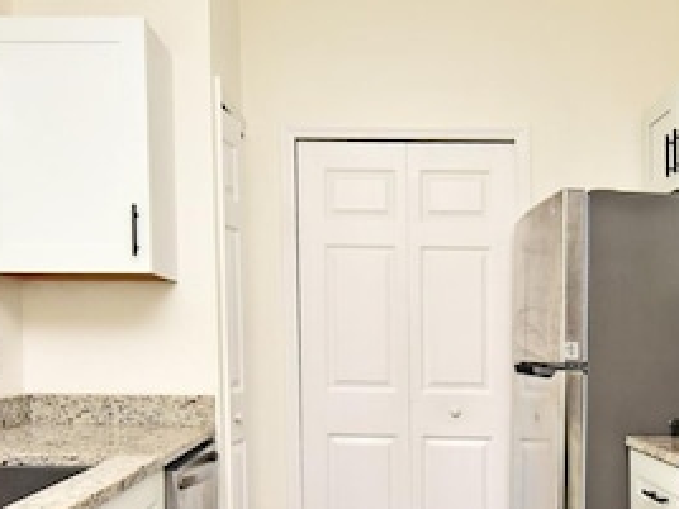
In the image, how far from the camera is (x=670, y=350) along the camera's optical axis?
2407 millimetres

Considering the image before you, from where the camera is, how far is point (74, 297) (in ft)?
9.10

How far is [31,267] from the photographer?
8.06ft

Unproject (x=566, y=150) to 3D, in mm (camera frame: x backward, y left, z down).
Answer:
(-3361, -949, -419)

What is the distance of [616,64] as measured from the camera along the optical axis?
133 inches

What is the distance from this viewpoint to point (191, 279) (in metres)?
2.78

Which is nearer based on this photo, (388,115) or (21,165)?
(21,165)

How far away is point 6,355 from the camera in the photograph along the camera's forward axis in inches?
103

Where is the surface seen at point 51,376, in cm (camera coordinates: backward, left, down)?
(-275, 99, 43)

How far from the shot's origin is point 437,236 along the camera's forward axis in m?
3.40

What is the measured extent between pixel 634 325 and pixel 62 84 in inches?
74.6

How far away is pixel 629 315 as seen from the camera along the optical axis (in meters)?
2.41

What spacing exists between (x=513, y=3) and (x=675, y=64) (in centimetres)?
71

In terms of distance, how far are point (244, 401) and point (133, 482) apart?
4.61 ft

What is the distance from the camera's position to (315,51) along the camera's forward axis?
3467mm

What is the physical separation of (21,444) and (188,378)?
0.66 m

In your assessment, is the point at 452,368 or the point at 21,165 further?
the point at 452,368

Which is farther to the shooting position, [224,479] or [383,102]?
[383,102]

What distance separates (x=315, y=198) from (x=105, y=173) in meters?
1.12

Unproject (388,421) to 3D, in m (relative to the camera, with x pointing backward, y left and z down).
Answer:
(-3.31, -0.21, 0.72)

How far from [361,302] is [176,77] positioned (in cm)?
116
